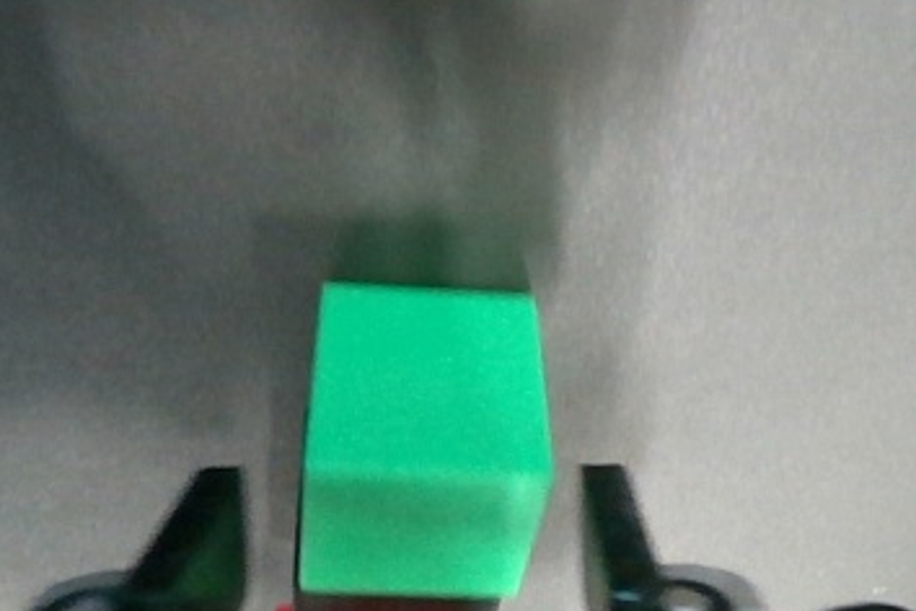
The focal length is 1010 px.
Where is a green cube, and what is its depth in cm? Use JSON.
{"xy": [430, 462], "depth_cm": 12.9}
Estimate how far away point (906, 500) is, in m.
0.219
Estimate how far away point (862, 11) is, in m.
0.131
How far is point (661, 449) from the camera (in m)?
0.198
